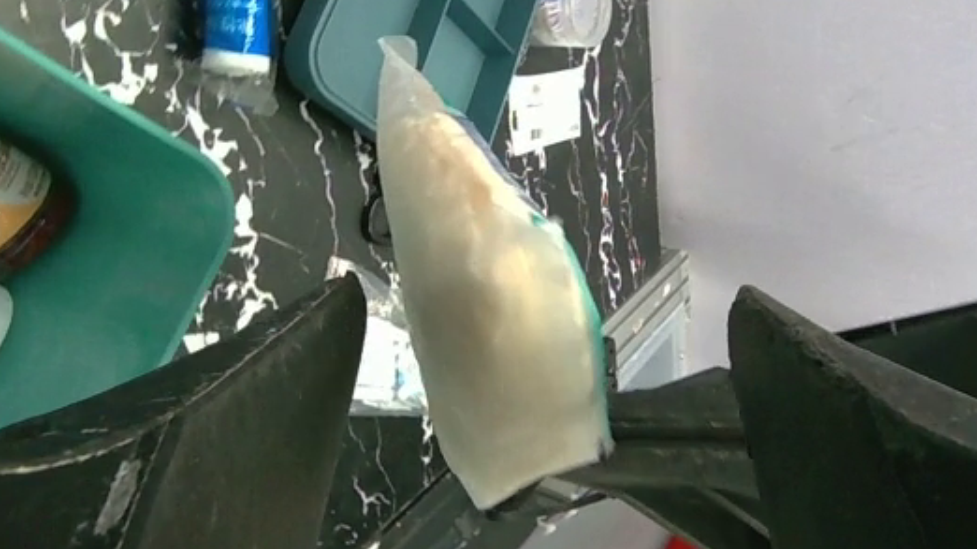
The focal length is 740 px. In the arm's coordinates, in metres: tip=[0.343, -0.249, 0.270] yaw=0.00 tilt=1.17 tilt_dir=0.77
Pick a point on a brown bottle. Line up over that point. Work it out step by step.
Brown bottle: pixel (21, 207)
Where the gripper would land: (41, 197)
Error right in the image ~ -0.008 m
Error up in the image ~ -0.003 m
Image right, in the arm's axes = (cos(yaw), sin(yaw)) = (cos(0.00), sin(0.00)) = (1.000, 0.000)
Image up, in the arm's axes = (-sin(yaw), cos(yaw)) = (0.000, 1.000)
Move = error right * image right + error up * image up = -0.008 * (1.000, 0.000) + (-0.003) * (0.000, 1.000) = (-0.008, -0.003) m
Goal = tip + move = (0.343, -0.249) + (-0.008, -0.003) = (0.335, -0.252) m
Length of the move = sqrt((-0.008)**2 + (-0.003)**2) = 0.009 m
Already lined up (within 0.02 m)? 0.009 < 0.02, so yes
